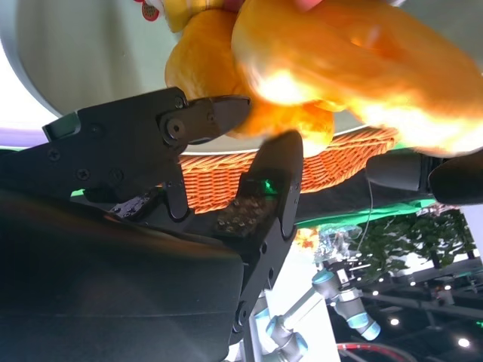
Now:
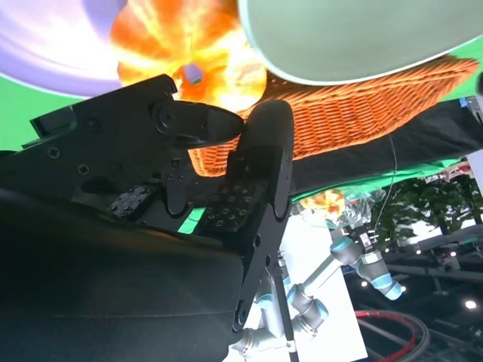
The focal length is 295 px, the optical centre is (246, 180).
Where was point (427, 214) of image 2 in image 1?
[419, 246]
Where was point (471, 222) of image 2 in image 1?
[463, 256]
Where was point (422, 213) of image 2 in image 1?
[414, 245]
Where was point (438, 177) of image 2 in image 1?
[429, 211]
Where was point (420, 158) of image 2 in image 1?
[396, 198]
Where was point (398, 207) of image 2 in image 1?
[390, 238]
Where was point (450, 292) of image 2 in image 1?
[443, 327]
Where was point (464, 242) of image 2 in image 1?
[459, 276]
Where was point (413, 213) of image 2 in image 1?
[405, 244]
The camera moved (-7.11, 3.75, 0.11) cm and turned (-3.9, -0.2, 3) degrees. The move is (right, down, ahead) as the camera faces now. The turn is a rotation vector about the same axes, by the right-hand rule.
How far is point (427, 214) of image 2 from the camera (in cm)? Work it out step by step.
Match in image 1: (419, 246)
Lens distortion: small
With the camera's turn undone = (419, 246) rotated by (3.9, 0.2, -3) degrees = (421, 216)
Shift in x = 421 - 427 = -6 px, too small to triangulate
Depth by eye ≈ 380.3 cm
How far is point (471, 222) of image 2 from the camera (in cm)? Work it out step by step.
Match in image 1: (463, 256)
Lens distortion: small
With the camera's turn undone = (463, 256) rotated by (3.9, 0.2, -3) degrees = (465, 224)
Shift in x = 465 - 471 = -6 px, too small to triangulate
Depth by eye ≈ 381.6 cm
